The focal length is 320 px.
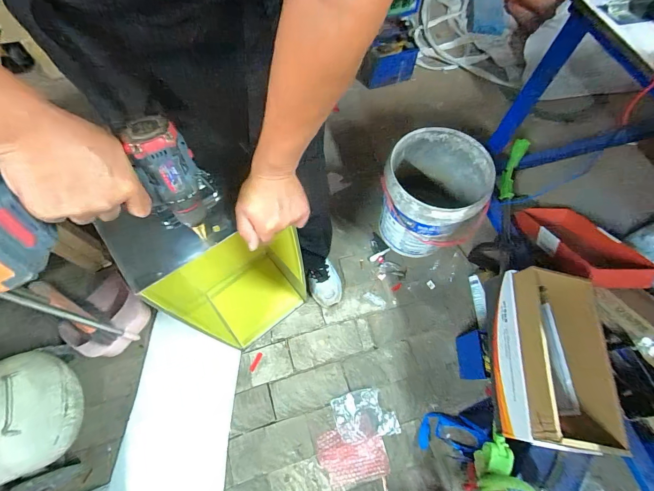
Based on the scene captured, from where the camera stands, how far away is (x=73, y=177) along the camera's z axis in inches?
11.69

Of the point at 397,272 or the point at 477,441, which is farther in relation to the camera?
the point at 397,272

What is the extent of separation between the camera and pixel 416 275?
1167 mm

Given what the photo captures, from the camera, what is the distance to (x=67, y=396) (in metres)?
0.804

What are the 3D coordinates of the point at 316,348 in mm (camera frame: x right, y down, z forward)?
(-35, 340, 1056)

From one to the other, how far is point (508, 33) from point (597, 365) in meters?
1.776

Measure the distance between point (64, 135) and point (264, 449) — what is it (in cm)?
95.2

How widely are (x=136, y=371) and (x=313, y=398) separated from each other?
574mm

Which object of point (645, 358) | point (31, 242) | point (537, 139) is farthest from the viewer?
point (537, 139)

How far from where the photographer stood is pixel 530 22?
165.3 cm

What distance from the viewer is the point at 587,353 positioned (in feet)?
2.554

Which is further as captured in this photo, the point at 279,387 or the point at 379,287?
the point at 379,287

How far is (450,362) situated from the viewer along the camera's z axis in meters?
1.052

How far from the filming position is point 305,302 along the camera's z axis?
1.115m

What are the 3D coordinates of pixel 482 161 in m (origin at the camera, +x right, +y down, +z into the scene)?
(0.480, -0.260, 0.985)

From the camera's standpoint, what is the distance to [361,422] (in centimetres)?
95.3

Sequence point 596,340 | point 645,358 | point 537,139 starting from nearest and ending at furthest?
point 596,340, point 645,358, point 537,139

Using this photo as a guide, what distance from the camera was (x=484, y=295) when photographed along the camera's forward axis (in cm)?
107.4

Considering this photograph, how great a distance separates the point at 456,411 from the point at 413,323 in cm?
29.1

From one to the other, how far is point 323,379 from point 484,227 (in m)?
0.776

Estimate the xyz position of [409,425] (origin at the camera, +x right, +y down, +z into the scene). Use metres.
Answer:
(0.252, 0.550, 0.970)

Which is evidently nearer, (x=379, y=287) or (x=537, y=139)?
(x=379, y=287)

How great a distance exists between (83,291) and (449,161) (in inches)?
51.80
